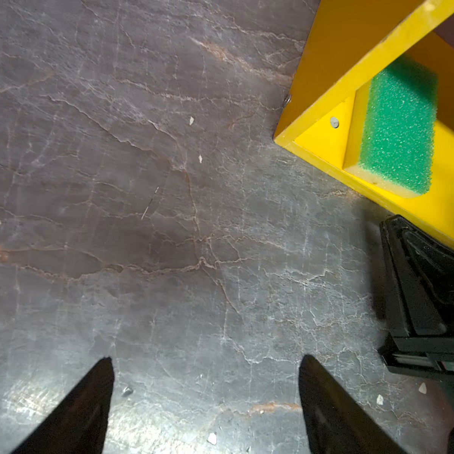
> Is the green sponge near <389, 155> small enough across to fit a 0.13 m opening? Answer yes or no.
Yes.
> So how long's the green sponge near <389, 155>?
0.113 m.
> How far does the green sponge near <389, 155> lie from the point of view of this shot?
0.206 m.
